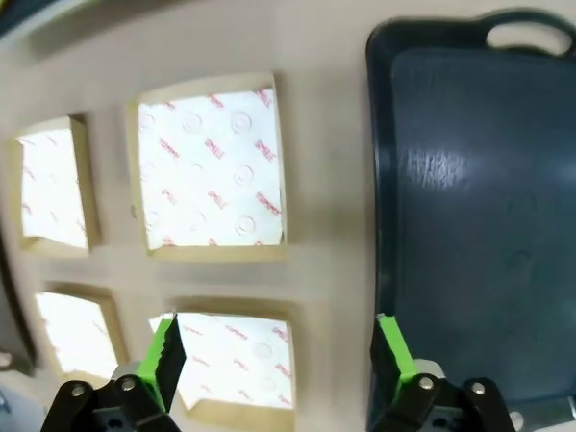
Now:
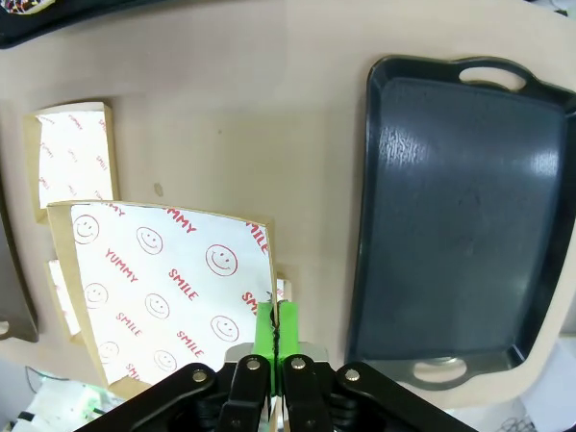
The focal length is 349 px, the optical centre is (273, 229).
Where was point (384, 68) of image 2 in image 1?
[388, 37]
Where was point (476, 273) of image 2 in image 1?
[535, 303]
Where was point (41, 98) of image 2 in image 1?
[24, 120]
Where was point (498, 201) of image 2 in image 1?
[558, 204]
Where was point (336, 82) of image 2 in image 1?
[330, 63]
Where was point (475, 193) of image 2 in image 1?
[528, 196]
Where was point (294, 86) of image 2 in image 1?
[279, 74]
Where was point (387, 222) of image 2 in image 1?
[414, 242]
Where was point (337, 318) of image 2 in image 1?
[357, 369]
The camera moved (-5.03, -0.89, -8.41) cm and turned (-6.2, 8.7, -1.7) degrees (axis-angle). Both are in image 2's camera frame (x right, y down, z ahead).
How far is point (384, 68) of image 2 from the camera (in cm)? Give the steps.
Same point in image 1: (388, 37)
Lens distortion: too large to triangulate
Depth ≈ 29.4 cm
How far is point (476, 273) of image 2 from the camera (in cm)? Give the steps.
Same point in image 1: (535, 303)
Lens distortion: too large to triangulate
Depth ≈ 37.6 cm
